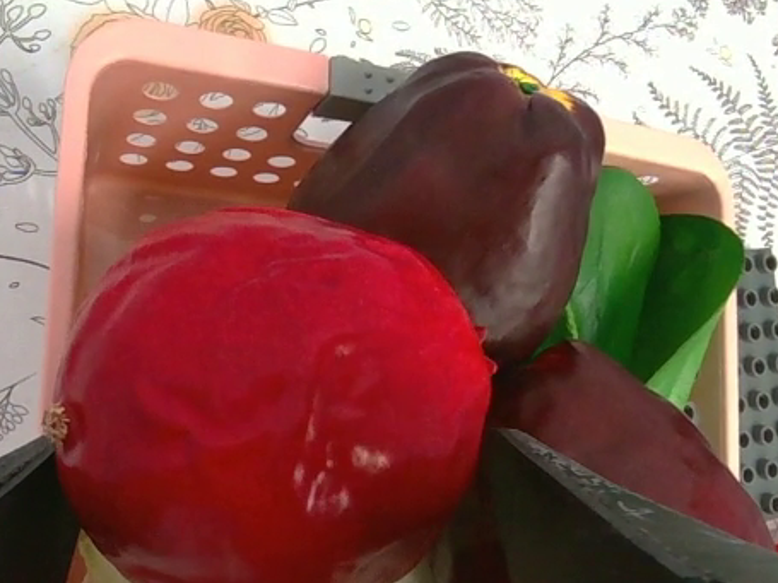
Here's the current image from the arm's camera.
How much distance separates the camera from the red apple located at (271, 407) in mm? The red apple located at (271, 407) sits about 99 mm away.
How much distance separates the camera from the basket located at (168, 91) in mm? The basket located at (168, 91) sits about 189 mm away.
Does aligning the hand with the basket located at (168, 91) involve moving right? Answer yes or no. No.
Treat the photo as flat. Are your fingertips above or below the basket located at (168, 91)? In the photo, the fingertips are below the basket located at (168, 91).
